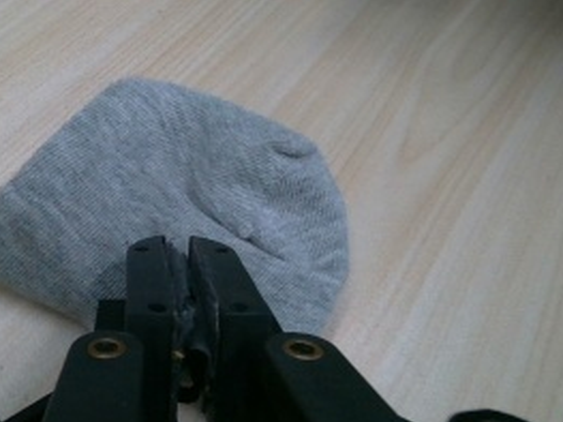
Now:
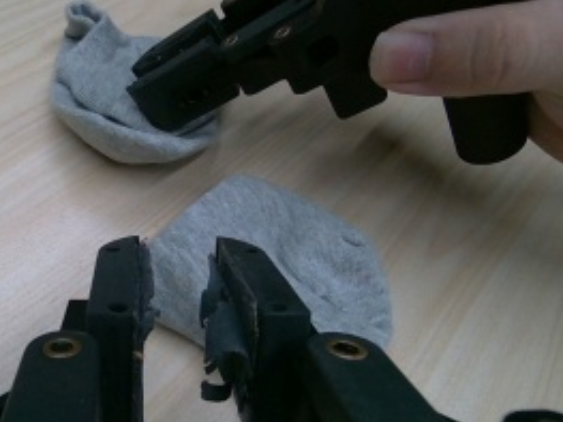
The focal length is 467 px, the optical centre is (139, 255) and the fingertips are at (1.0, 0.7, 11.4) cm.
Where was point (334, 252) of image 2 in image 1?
[263, 171]
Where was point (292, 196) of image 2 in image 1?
[203, 98]
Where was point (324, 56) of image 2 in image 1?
out of view
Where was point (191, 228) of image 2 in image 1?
[58, 167]
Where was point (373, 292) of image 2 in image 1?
[323, 219]
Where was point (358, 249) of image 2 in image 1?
[298, 162]
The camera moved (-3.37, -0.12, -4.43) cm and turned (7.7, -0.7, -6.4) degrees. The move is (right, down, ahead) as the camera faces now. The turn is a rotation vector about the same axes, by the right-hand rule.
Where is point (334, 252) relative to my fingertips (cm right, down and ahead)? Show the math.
Match in image 1: (263, 171)
Lens distortion: small
Corrected for the turn = (263, 171) rotated by (-7.7, 0.7, 6.4) degrees = (273, 249)
Parallax in x = 273 − 334 = -61 px
Pixels from centre = 273 − 139 = 134 px
Depth = (focal length × move right − pixels from centre × move ahead) ÷ parallax = (467 × (-3.37) − 134 × (-4.43)) ÷ (-61) = (-1573.79 − (-593.62)) ÷ (-61) = -980.17 ÷ (-61) = 16.1 cm
Right of the camera = (x − centre x) × depth ÷ focal length = (334 − 139) × 16.1 ÷ 467 = 6.7 cm
Down from the camera = (y − centre y) × depth ÷ focal length = (252 − 255) × 16.1 ÷ 467 = -0.1 cm
Offset = (right, down, depth) − fingertips = (6.7, -0.1, 16.1) − (1.0, 0.7, 11.4) = (5.7, -0.8, 4.7) cm
Between the fingers? no
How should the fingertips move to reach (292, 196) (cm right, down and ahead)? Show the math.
Match in image 1: (203, 98)
Lens distortion: small
Corrected for the turn = (203, 98) rotated by (-7.7, 0.7, 6.4) degrees = (220, 173)
Parallax in x = 220 − 292 = -72 px
Pixels from centre = 220 − 139 = 81 px
Depth = (focal length × move right − pixels from centre × move ahead) ÷ parallax = (467 × (-3.37) − 81 × (-4.43)) ÷ (-72) = (-1573.79 − (-358.83)) ÷ (-72) = -1214.96 ÷ (-72) = 16.9 cm
Right of the camera = (x − centre x) × depth ÷ focal length = (292 − 139) × 16.9 ÷ 467 = 5.5 cm
Down from the camera = (y − centre y) × depth ÷ focal length = (196 − 255) × 16.9 ÷ 467 = -2.1 cm
Offset = (right, down, depth) − fingertips = (5.5, -2.1, 16.9) − (1.0, 0.7, 11.4) = (4.5, -2.8, 5.5) cm
Between the fingers? no
